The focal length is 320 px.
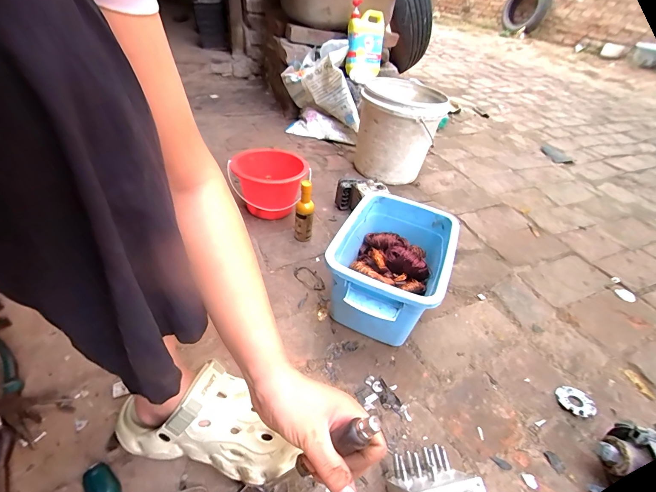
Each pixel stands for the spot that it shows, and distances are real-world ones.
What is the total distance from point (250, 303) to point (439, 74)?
8.317ft

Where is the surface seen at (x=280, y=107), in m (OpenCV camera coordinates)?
(-0.205, -0.601, 1.379)

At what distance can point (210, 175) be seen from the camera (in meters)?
0.327

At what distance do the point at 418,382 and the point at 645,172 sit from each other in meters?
1.381

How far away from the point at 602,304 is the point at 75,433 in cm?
100.9

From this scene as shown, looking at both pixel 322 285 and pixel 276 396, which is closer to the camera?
pixel 276 396

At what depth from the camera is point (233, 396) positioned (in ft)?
1.300

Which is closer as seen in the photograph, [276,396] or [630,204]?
[276,396]

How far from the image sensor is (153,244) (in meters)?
0.250

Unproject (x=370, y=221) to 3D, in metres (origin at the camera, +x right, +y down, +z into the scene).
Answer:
(0.093, -0.054, 0.709)

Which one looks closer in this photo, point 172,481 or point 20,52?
point 20,52

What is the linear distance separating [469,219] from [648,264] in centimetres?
44.5

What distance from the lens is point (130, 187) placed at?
0.222 meters

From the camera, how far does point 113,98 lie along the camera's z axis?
19.5 centimetres

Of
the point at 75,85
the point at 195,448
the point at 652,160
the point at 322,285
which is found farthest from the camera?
the point at 652,160

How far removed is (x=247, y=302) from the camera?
31.3 cm

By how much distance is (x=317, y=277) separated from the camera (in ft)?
2.293

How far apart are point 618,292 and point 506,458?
0.545 metres

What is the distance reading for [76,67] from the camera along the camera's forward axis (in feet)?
0.564

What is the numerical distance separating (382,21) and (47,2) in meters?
1.302

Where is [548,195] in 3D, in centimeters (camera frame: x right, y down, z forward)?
(77.7, -18.0, 112.3)

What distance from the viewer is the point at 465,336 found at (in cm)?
62.2

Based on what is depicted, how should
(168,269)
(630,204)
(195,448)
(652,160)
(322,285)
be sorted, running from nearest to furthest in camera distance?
(168,269) → (195,448) → (322,285) → (630,204) → (652,160)
